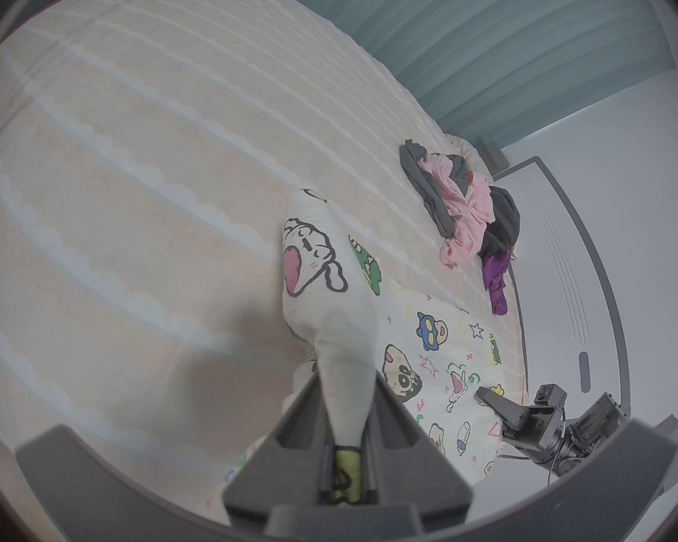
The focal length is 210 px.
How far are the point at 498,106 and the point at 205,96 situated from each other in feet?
5.74

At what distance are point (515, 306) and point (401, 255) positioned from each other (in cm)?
87.9

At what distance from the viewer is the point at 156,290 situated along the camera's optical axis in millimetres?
100

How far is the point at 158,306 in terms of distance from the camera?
0.324 feet

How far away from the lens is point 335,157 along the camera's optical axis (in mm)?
242

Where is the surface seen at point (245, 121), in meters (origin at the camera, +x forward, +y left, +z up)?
(0.171, 0.097, 0.151)

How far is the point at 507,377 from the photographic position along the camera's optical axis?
1.606 feet

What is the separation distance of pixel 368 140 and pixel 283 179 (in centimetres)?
21.5

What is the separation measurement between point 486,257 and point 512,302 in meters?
0.44

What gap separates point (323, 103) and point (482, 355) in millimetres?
419

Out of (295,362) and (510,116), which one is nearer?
(295,362)

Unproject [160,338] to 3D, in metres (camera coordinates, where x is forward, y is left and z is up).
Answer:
(0.095, 0.104, -0.040)

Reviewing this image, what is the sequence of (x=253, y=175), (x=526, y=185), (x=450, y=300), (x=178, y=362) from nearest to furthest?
1. (x=178, y=362)
2. (x=253, y=175)
3. (x=450, y=300)
4. (x=526, y=185)

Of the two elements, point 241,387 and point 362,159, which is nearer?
point 241,387

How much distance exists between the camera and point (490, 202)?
0.40 m

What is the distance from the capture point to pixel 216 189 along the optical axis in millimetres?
140

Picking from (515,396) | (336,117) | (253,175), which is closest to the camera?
(253,175)

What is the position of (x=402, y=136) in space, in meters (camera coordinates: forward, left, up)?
(0.439, -0.155, 0.330)

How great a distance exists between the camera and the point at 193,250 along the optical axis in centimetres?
12.0

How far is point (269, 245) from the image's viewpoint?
0.16 metres

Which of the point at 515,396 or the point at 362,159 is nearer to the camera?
the point at 362,159

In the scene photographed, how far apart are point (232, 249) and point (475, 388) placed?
10.86 inches

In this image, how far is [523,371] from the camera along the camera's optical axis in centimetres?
62.0
